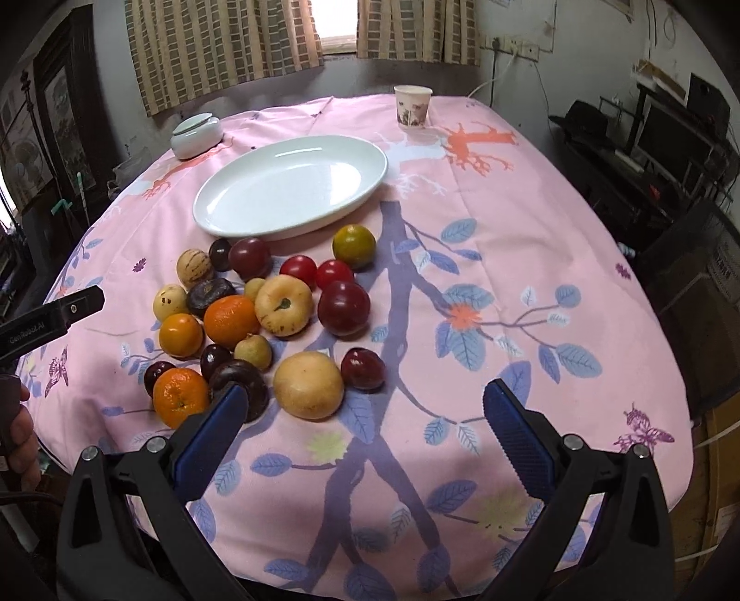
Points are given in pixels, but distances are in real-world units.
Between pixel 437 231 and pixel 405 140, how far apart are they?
25.5 cm

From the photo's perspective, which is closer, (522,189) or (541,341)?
(541,341)

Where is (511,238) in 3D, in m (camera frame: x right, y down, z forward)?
(0.150, -0.065, 0.262)

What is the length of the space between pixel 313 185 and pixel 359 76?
98.5 cm

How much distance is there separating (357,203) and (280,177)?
6.66 inches

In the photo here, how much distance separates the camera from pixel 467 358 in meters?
0.19

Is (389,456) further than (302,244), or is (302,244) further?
(302,244)

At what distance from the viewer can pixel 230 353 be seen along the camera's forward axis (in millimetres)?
191

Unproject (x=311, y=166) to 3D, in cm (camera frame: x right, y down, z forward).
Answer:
(-8.1, -20.1, 38.2)

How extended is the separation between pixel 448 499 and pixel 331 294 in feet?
0.51

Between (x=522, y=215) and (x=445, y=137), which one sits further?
(x=445, y=137)

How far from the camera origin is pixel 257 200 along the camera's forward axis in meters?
0.34

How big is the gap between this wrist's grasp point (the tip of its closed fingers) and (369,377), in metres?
0.04

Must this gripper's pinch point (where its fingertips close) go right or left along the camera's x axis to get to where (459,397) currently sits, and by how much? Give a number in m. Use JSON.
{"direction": "right", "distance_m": 0.061}

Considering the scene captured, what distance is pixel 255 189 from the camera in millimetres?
357

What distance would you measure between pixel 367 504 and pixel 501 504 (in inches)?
3.09

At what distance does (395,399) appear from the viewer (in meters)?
0.18

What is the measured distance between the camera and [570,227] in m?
0.26

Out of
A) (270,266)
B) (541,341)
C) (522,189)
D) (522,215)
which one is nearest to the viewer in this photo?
(541,341)

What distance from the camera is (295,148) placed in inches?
15.68

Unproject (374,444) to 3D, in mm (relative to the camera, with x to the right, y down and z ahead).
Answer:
(5, 88, 160)

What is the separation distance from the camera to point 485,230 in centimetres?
27.4

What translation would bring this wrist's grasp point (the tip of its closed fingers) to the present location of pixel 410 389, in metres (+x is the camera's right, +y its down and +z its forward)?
(0.028, 0.023, 0.054)

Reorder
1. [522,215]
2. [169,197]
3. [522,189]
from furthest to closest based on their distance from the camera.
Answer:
[169,197] > [522,189] > [522,215]

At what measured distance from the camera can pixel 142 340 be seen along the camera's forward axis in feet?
0.72

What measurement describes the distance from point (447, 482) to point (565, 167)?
62.70 inches

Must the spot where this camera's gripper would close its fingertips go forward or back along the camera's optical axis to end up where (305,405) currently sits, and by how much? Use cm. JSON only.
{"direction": "forward", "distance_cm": 2.9}
